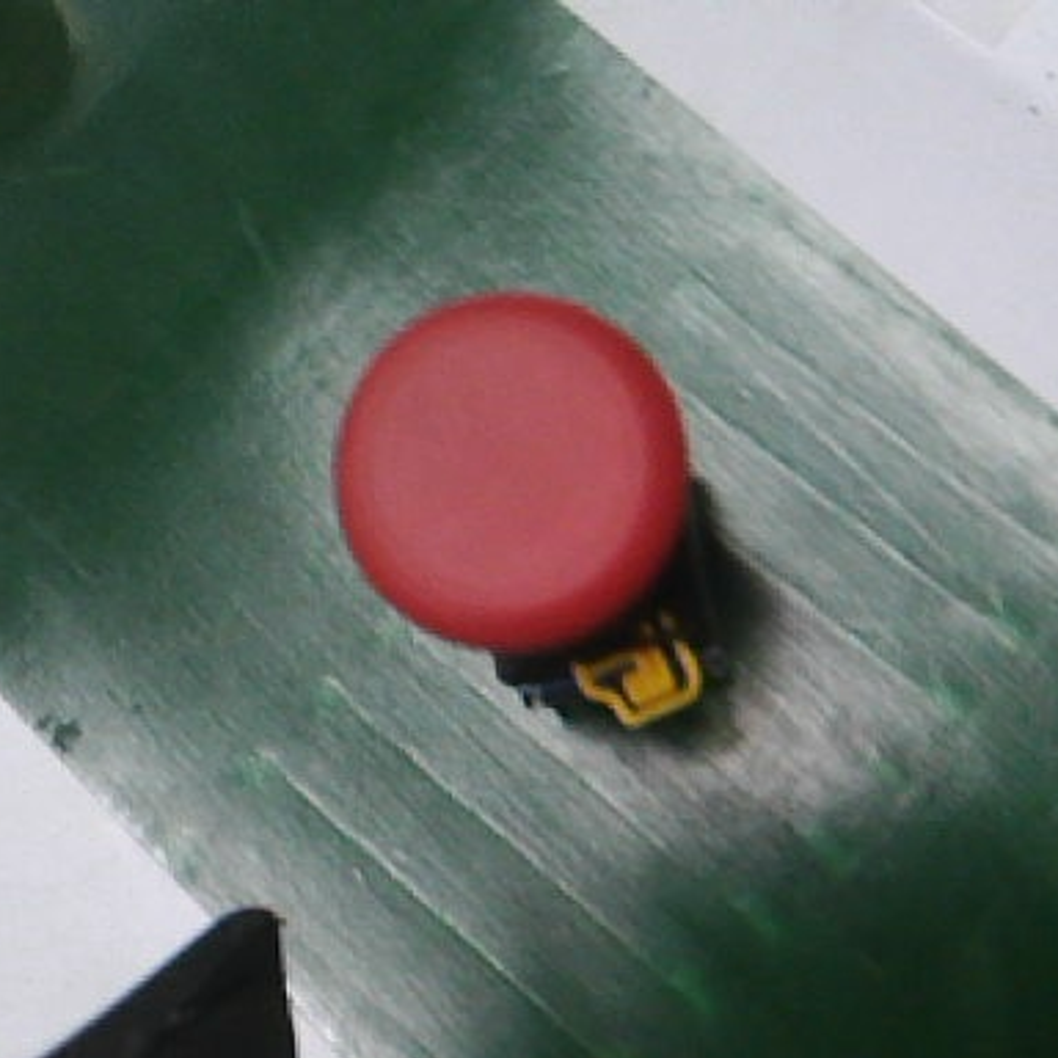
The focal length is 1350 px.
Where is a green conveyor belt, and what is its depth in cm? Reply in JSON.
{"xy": [739, 993], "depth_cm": 19.9}
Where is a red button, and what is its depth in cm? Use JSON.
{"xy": [513, 447], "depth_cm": 14.1}
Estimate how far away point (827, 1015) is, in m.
0.198
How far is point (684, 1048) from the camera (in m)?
0.199
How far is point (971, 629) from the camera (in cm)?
20.4
